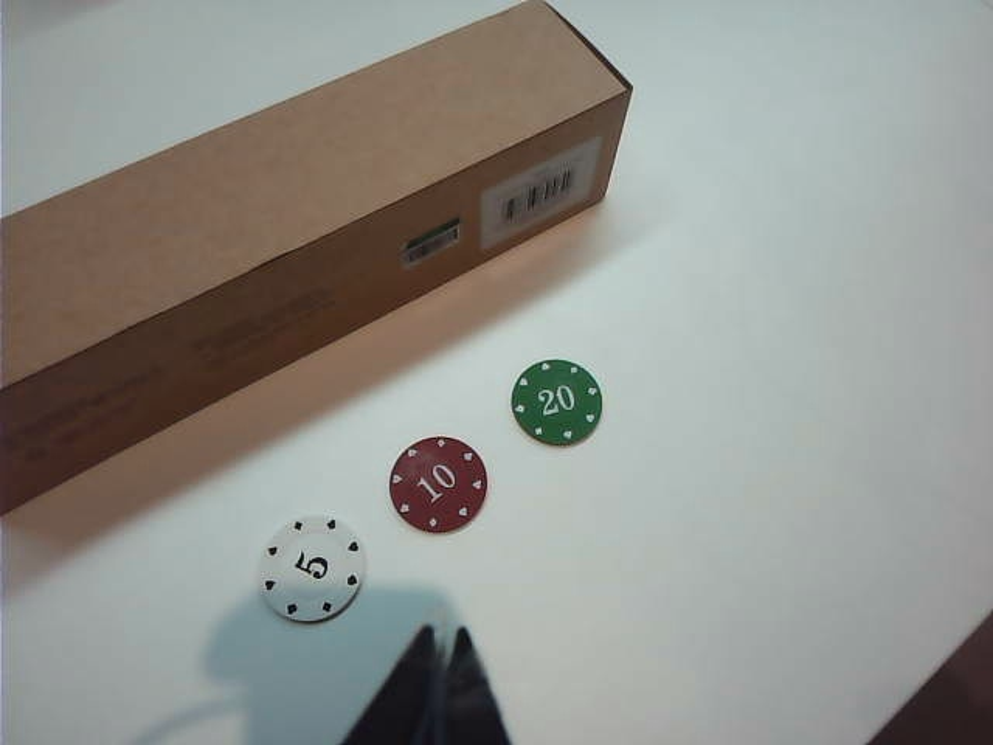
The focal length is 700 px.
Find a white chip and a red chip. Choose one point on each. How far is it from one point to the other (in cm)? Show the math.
White chip: at (312, 568), depth ≈ 26.6 cm
Red chip: at (438, 483), depth ≈ 28.2 cm
Difference across the image ≈ 5.4 cm
Depth difference = 28.2 − 26.6 = 1.6 cm
Straight-line distance = √(difference across the image² + depth difference²) = √(5.4² + 1.6²) = 5.6 cm
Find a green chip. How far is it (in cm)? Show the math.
Pixel: (557, 402)
Edges: (513, 393), (601, 411)
Size in the image = √((601 − 513)² + (411 − 393)²) = 90 px
True size ≈ 3.8 cm
Distance from the camera = focal length × true size / size in the image = 700 × 3.8 / 90 = 29.6 cm
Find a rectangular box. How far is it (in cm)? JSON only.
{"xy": [295, 218], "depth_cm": 25.2}
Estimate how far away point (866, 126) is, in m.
0.377
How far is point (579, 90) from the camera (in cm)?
28.5
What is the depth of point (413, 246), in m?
0.285
